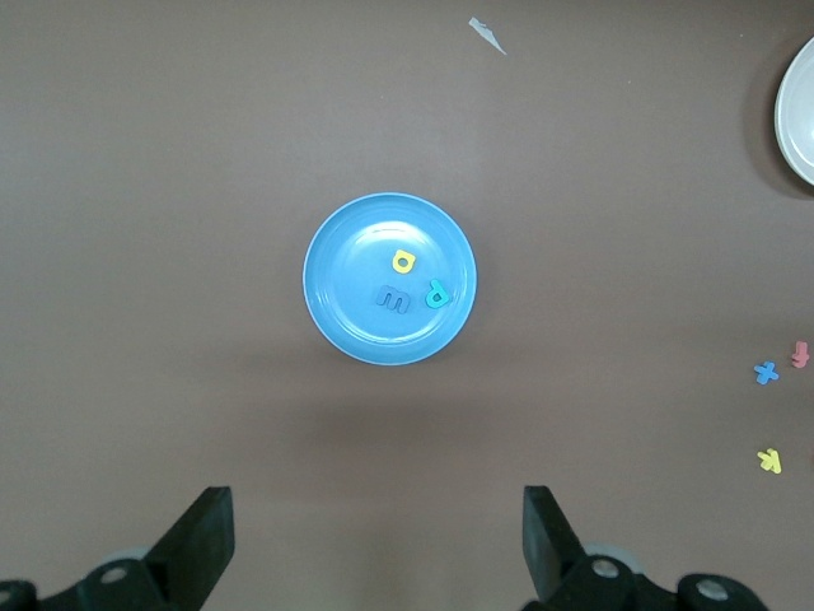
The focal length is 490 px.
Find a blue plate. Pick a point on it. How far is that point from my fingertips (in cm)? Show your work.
Where the fingertips would meet: at (380, 497), depth ≈ 16.4 cm
Blue plate: at (352, 317), depth ≈ 58.2 cm
Ahead = object depth − fingertip depth = 58.2 − 16.4 = 41.8 cm
Right of the fingertips ≈ -5.8 cm
Down from the fingertips ≈ -5.5 cm
Straight-line distance = √(ahead² + right² + down²) = √(41.8² + (-5.8)² + (-5.5)²) = 42.6 cm
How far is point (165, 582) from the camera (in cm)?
11.1
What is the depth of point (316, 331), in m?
0.590
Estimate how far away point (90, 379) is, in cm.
58.8
